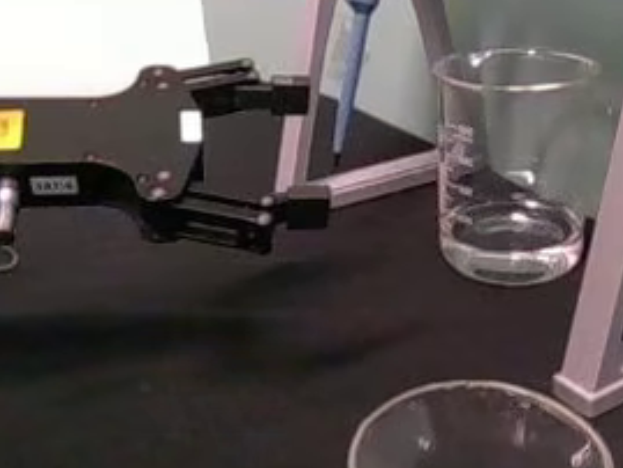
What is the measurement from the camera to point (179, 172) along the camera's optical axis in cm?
37.7

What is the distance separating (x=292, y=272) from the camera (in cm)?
54.9

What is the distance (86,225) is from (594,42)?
1.153ft

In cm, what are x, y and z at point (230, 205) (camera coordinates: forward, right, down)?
(37.4, -3.1, -1.1)

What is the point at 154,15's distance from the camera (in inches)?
41.97

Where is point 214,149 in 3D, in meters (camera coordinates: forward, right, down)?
(0.770, -0.078, -0.069)

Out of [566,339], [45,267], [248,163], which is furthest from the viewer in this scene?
[248,163]

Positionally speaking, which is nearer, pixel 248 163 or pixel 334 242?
pixel 334 242

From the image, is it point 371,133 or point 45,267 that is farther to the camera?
point 371,133

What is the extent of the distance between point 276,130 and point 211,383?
1.270 ft

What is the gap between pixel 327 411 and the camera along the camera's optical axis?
417 mm

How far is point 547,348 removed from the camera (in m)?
0.450

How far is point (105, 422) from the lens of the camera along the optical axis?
1.389ft

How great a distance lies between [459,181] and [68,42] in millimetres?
659

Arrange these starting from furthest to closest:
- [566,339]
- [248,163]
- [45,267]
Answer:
[248,163] > [45,267] > [566,339]

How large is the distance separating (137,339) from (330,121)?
30.5 centimetres

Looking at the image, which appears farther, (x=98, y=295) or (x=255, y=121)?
(x=255, y=121)

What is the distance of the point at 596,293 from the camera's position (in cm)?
39.1

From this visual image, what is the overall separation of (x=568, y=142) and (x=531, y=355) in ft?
0.410

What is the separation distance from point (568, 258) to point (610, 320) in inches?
5.40

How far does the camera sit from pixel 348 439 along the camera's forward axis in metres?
0.396

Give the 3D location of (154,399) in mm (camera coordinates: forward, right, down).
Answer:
(437, -73, 78)

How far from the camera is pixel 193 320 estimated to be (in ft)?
1.645
